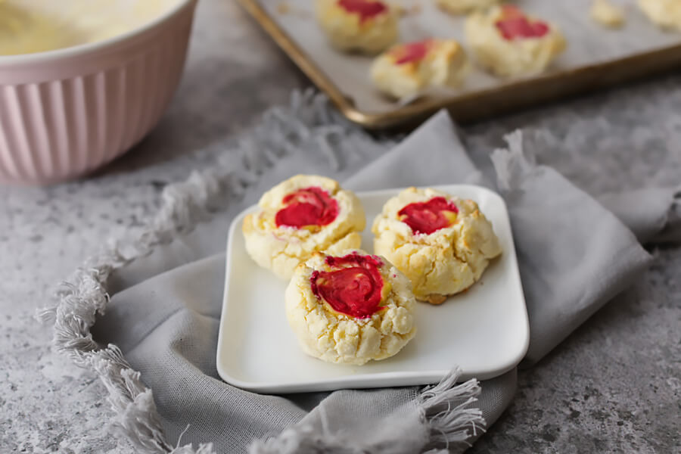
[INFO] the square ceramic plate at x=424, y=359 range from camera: 49.6 centimetres.
